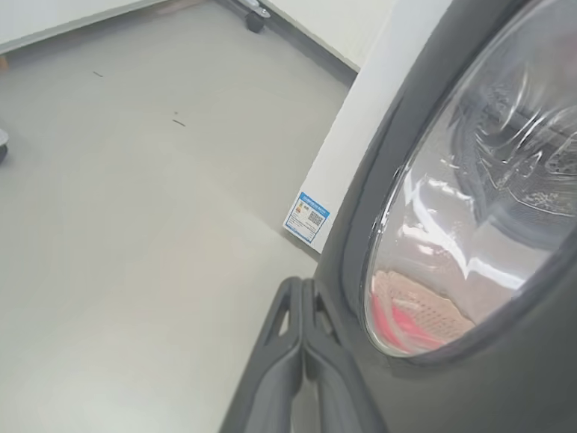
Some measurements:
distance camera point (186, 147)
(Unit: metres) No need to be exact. roughly 0.79 metres
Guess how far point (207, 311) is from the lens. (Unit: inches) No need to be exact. roughly 23 inches
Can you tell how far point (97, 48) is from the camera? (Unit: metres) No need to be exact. roughly 0.87 metres
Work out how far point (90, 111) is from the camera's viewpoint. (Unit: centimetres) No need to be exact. roughly 77 centimetres
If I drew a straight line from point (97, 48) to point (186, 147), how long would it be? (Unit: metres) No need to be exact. roughly 0.34 metres
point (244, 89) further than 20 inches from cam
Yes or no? yes
